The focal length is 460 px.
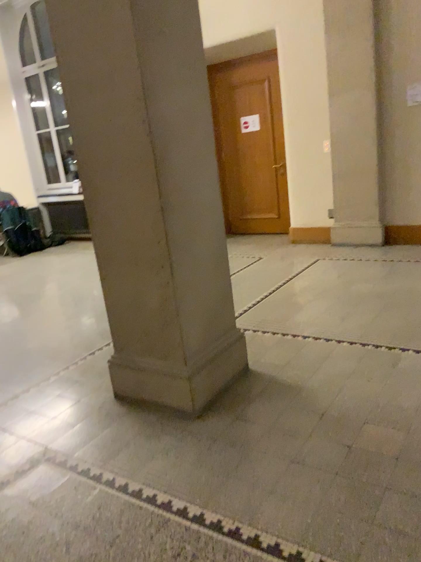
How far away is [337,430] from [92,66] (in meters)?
2.11

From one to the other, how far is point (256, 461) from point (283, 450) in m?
0.14

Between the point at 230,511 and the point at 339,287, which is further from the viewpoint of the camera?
the point at 339,287

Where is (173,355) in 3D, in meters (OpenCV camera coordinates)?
(-0.19, 0.43, 2.48)

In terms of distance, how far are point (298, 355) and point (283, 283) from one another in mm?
1547

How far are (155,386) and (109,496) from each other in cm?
73

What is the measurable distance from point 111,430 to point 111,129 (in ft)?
5.07

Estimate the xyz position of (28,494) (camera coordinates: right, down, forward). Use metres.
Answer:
(-0.80, 0.97, 2.06)

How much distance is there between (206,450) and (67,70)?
2.00 metres

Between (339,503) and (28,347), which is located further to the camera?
(28,347)

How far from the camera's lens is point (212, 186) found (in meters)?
2.58

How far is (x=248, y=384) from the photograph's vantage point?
274 centimetres

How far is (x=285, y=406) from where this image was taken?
8.09 ft

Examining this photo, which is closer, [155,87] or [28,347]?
[155,87]

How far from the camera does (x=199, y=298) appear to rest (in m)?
2.53

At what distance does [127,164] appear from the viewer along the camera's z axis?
7.56ft

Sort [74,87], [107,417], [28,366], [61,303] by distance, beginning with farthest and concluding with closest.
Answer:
[61,303] > [28,366] > [107,417] > [74,87]

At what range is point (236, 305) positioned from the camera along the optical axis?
410 cm

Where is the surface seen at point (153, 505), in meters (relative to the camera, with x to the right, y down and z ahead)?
(-0.23, 0.94, 1.89)

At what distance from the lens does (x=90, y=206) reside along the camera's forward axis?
2.57 metres

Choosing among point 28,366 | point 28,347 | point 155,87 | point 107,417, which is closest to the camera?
point 155,87

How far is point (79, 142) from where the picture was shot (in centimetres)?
244

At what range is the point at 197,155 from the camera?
2434mm
